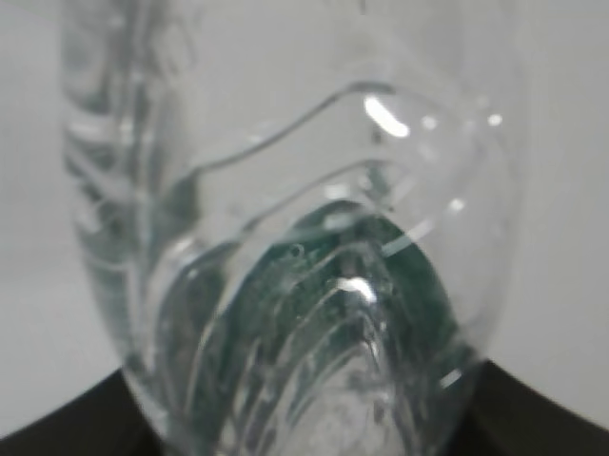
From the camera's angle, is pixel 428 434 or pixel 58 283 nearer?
pixel 428 434

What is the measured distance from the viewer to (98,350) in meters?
0.344

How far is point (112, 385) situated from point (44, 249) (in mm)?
247

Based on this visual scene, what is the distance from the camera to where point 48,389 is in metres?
0.312

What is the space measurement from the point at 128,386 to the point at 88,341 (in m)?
0.292

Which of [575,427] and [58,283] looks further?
[58,283]

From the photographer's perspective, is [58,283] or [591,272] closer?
[58,283]

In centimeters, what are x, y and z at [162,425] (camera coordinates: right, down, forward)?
(-2.3, 3.4, 7.5)

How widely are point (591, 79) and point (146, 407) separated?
0.458 metres

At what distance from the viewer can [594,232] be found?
404mm

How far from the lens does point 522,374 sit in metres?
0.420

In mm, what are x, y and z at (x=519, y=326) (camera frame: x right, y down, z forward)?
(190, 104, 422)

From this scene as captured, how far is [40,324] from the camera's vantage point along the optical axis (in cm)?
29.6

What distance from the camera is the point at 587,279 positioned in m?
0.403

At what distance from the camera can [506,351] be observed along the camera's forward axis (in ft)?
1.399

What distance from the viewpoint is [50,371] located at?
31.1 centimetres
